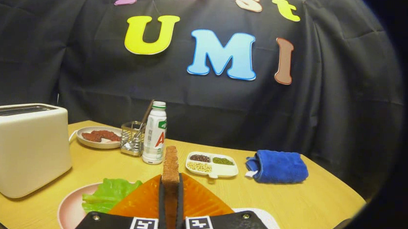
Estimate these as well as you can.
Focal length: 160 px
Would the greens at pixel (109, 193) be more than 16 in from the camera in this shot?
No
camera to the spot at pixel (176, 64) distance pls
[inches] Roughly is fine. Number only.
31
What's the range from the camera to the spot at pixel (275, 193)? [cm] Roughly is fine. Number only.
36
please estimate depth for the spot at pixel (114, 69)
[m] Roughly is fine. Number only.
0.79
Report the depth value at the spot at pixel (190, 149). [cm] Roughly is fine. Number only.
62
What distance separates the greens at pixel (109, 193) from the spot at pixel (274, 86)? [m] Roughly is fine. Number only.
0.90
